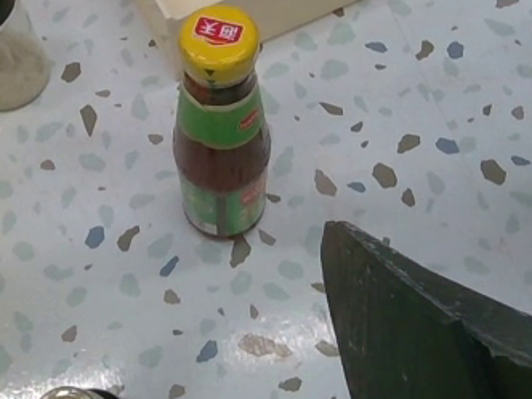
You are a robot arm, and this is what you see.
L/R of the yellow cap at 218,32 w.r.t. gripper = Right.
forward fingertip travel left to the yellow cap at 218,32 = 0.12 metres.
